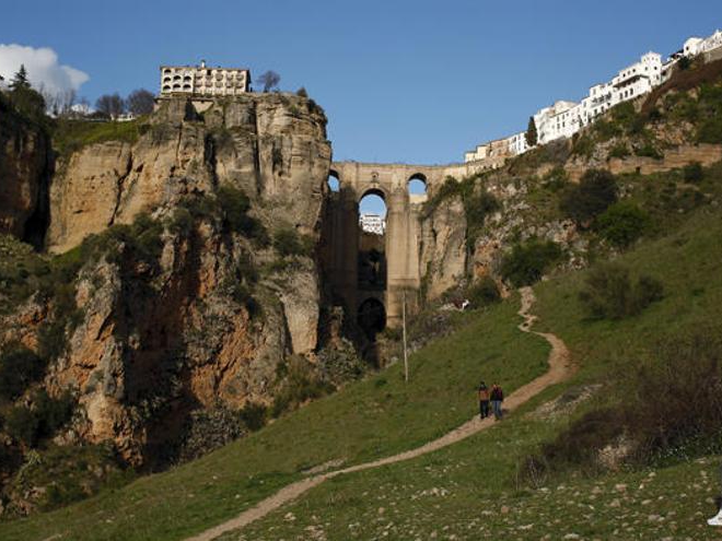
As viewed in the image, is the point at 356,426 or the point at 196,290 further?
the point at 196,290

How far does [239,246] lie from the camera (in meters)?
56.8

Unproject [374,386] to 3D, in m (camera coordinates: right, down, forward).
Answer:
(0.58, 4.87, 35.25)

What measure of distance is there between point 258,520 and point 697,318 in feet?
57.6

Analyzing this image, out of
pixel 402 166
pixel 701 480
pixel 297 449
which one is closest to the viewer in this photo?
pixel 701 480

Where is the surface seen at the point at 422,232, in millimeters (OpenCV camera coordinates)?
(5508, -3406, 74485)

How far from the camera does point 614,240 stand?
186ft

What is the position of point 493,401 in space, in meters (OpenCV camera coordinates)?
(4.13, 4.08, 25.96)

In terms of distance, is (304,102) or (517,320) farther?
(304,102)

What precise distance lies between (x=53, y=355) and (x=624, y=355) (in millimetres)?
29541

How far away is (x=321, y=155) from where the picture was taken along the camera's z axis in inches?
2545

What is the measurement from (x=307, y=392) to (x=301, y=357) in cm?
427

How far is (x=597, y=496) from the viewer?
12.3m

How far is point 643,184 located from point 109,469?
4479 cm

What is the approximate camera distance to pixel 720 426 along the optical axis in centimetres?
1541

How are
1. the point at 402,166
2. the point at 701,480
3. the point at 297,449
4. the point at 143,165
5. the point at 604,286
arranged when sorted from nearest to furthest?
the point at 701,480 < the point at 297,449 < the point at 604,286 < the point at 143,165 < the point at 402,166

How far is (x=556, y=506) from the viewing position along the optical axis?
12.3m

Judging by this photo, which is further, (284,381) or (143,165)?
(143,165)

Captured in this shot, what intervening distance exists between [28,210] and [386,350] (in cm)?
2744

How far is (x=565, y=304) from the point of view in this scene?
130ft

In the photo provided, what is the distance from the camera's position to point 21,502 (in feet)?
122

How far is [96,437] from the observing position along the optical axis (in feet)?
135

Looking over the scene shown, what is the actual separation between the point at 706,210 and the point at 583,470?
134ft
